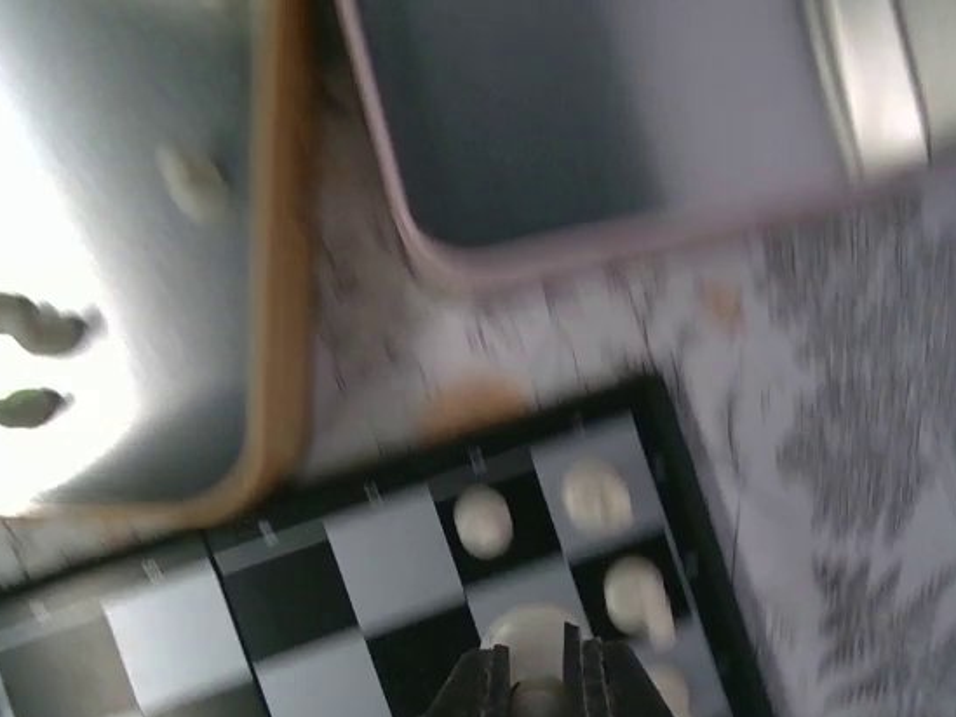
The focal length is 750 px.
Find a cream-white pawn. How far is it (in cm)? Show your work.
Pixel: (636, 599)
Opposite edges: (626, 557), (646, 636)
Size in the image = sqrt((646 - 626)**2 + (636 - 557)**2) = 81 px
Real size ~ 2.5 cm
Depth = focal length * real size / size in the image = 750 * 2.5 / 81 = 23.1 cm
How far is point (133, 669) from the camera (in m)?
0.21
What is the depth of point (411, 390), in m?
0.23
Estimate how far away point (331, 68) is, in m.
0.23
